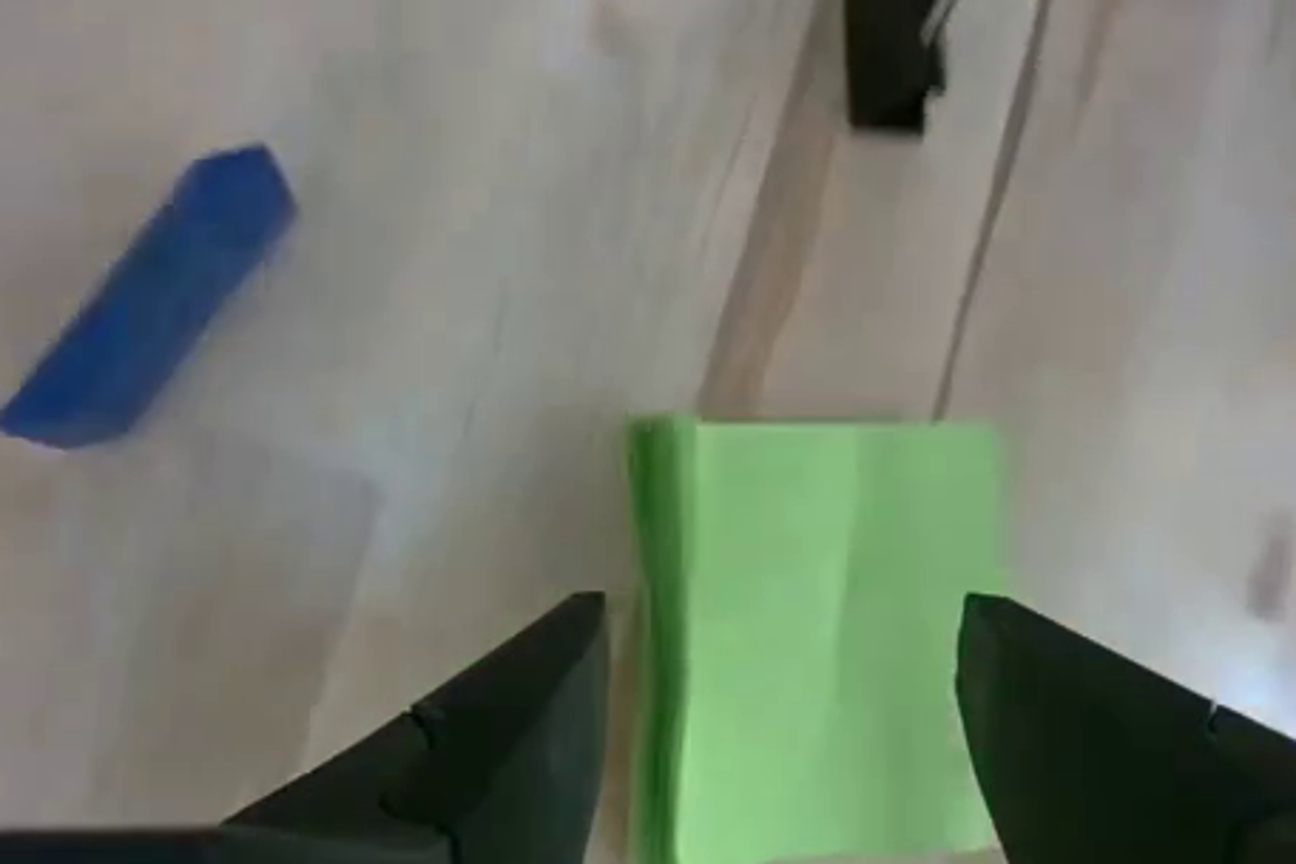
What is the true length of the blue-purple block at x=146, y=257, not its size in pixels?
It measures roughly 5.1 centimetres.
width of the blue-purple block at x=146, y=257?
I'd put it at 1.6 centimetres.
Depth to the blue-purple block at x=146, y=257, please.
It's 12.3 centimetres away.
